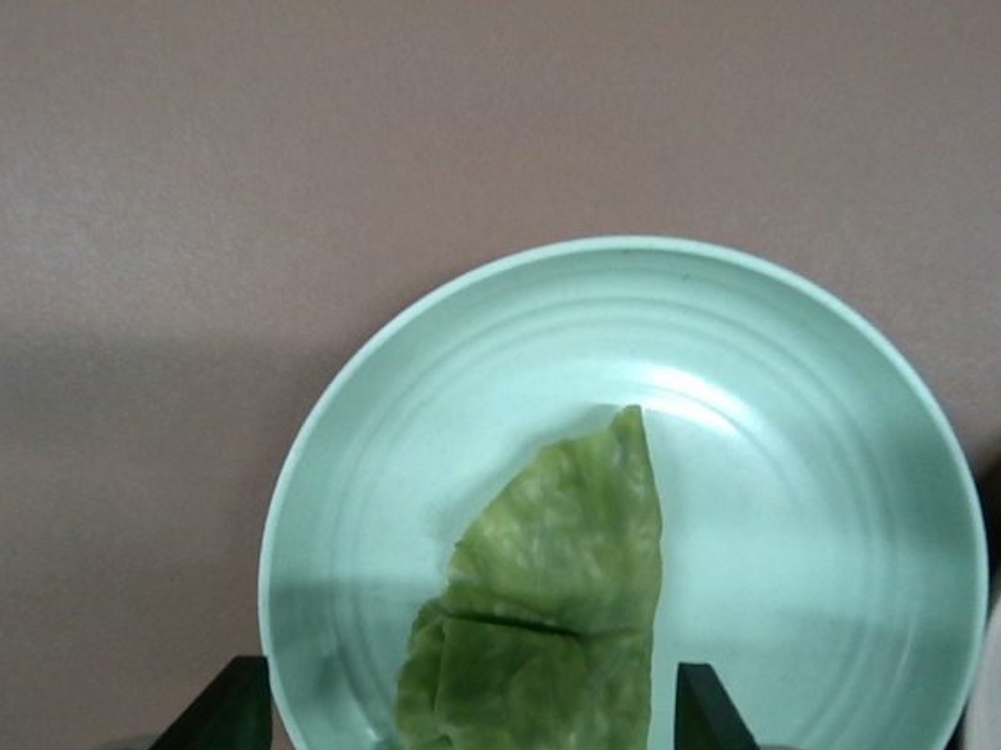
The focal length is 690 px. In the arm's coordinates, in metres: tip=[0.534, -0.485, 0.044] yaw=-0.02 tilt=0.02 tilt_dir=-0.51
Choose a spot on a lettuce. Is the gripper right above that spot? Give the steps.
Lettuce: at (548, 630)
Going straight down, the gripper lands at: (479, 647)
Offset right in the image ≈ 0.019 m
Offset up in the image ≈ 0.002 m
Image right, in the arm's axes = (cos(yaw), sin(yaw)) = (cos(-0.02), sin(-0.02)) = (1.000, -0.020)
Image up, in the arm's axes = (-sin(yaw), cos(yaw)) = (0.020, 1.000)
Move = offset right × image right + offset up × image up = 0.019 × (1.000, -0.020) + 0.002 × (0.020, 1.000) = (0.019, 0.002) m
Target = tip + move = (0.534, -0.485) + (0.019, 0.002) = (0.553, -0.483) m
Distance to move = √(0.019² + 0.002²) = 0.019 m
Lined up (within 0.02 m)? 0.019 < 0.02, so yes
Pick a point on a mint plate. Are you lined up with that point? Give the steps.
Mint plate: at (832, 535)
Going straight down, the gripper lands at: (479, 647)
Offset right in the image ≈ 0.105 m
Offset up in the image ≈ 0.025 m
Image right, in the arm's axes = (cos(yaw), sin(yaw)) = (cos(-0.02), sin(-0.02)) = (1.000, -0.020)
Image up, in the arm's axes = (-sin(yaw), cos(yaw)) = (0.020, 1.000)
Move = offset right × image right + offset up × image up = 0.105 × (1.000, -0.020) + 0.025 × (0.020, 1.000) = (0.105, 0.023) m
Target = tip + move = (0.534, -0.485) + (0.105, 0.023) = (0.639, -0.462) m
Distance to move = √(0.105² + 0.023²) = 0.107 m
Lined up (within 0.02 m)? 0.107 ≥ 0.02, so no
